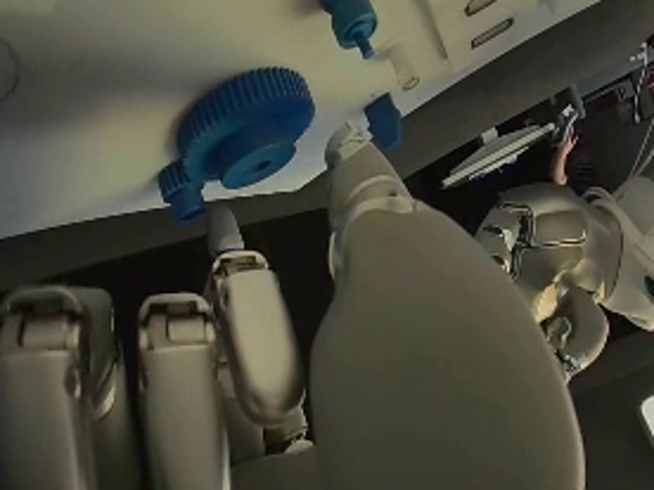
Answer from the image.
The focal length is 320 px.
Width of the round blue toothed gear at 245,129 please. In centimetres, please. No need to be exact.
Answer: 6 cm or so.
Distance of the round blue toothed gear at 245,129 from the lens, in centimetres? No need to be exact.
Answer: I'd say 12 cm.
